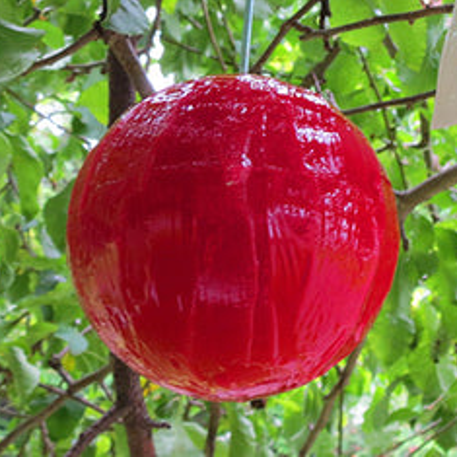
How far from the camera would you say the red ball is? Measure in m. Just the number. 0.300
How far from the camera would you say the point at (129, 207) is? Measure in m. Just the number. 0.307
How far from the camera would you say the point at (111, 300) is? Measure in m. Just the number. 0.314
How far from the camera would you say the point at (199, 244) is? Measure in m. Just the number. 0.300
